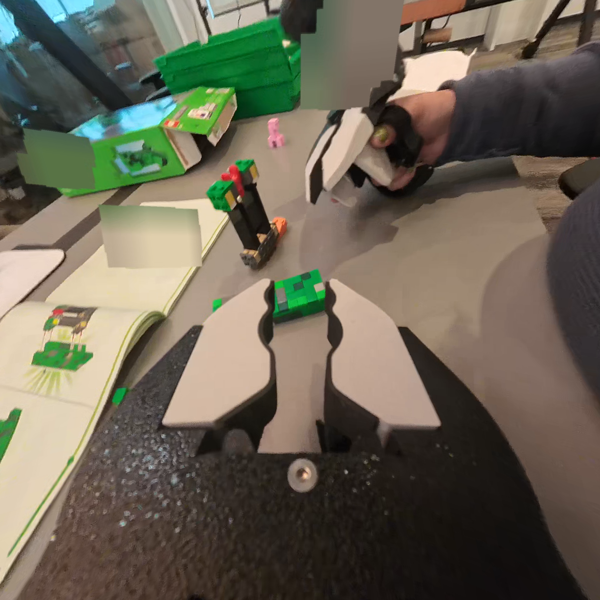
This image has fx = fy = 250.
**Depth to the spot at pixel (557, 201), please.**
Approx. 114.3 centimetres

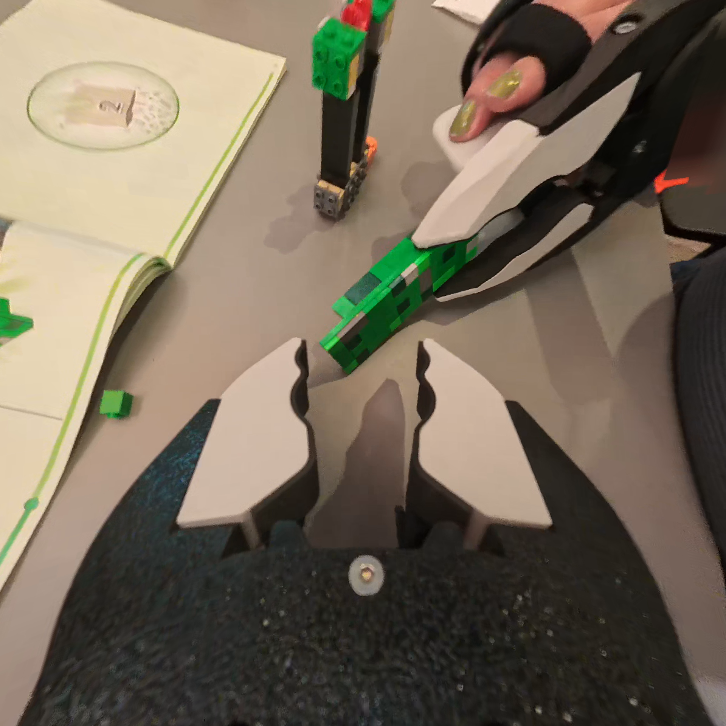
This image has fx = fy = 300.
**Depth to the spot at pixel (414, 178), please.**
Approx. 22.1 centimetres

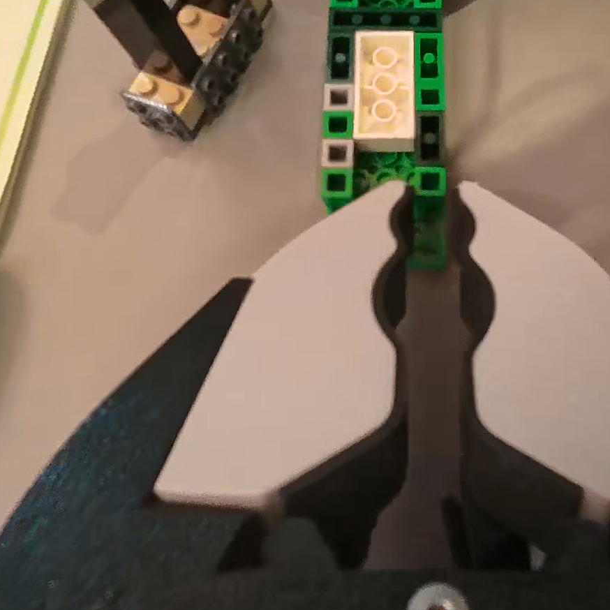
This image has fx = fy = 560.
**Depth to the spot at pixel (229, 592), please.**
Approx. 5.8 centimetres

